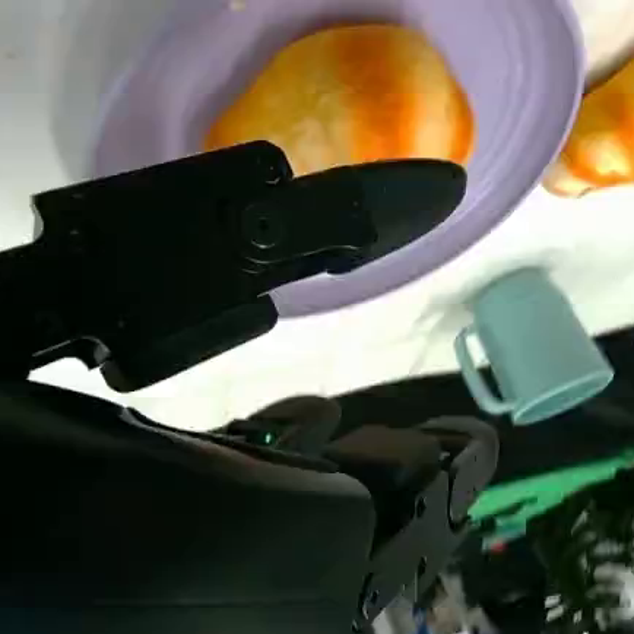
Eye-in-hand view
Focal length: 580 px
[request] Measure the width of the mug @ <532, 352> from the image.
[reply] 96 mm
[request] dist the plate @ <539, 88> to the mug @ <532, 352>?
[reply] 197 mm
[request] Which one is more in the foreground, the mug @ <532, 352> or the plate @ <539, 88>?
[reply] the plate
